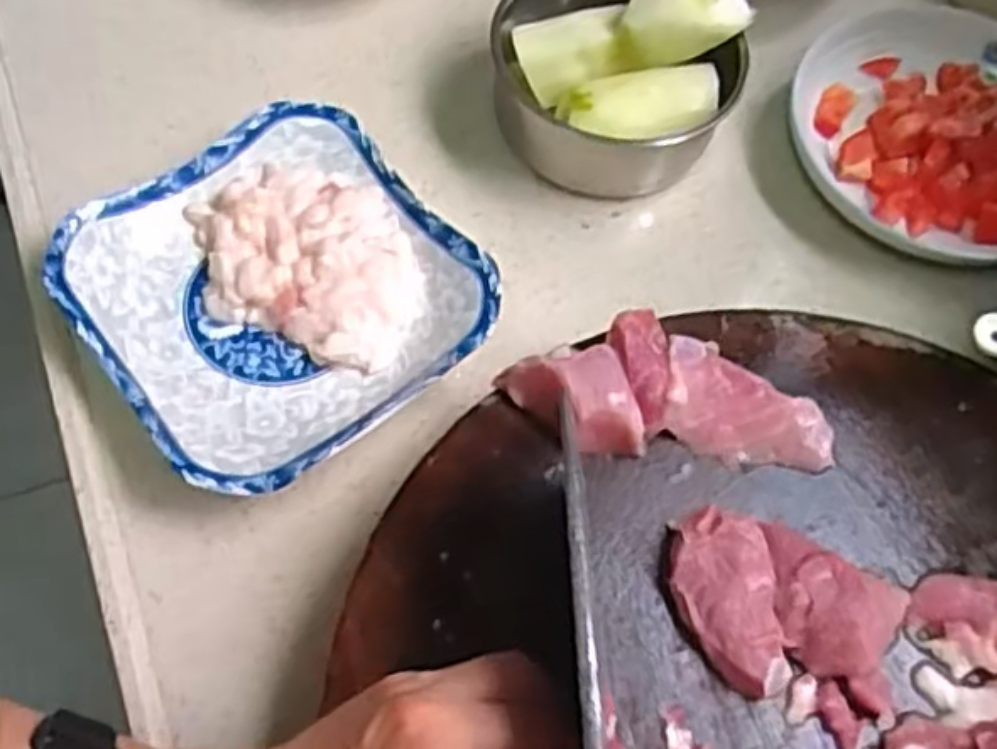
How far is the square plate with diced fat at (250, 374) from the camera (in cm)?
50.8
